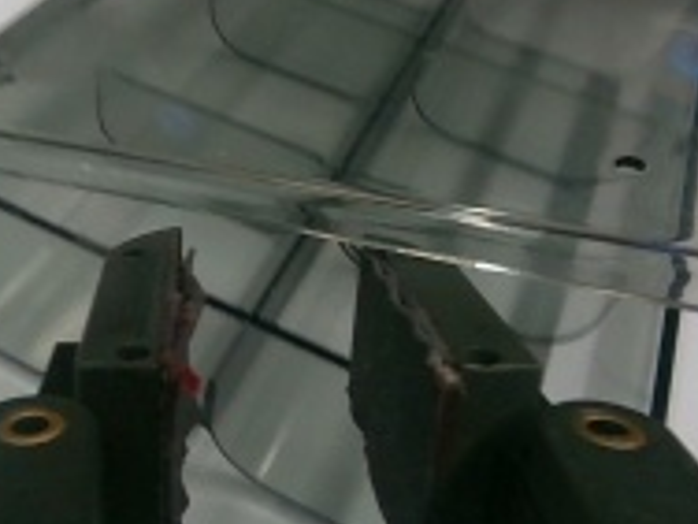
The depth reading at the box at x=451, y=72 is 9.8 in.
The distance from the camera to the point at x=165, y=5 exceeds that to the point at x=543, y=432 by 4.7 in.
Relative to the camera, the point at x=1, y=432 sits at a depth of 2.6 in.
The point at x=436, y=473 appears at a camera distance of 3.0 in.
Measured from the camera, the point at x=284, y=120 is 8.5 in away.
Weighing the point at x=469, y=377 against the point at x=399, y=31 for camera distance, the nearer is the point at x=469, y=377.
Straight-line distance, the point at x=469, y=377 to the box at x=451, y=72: 7.3 in.
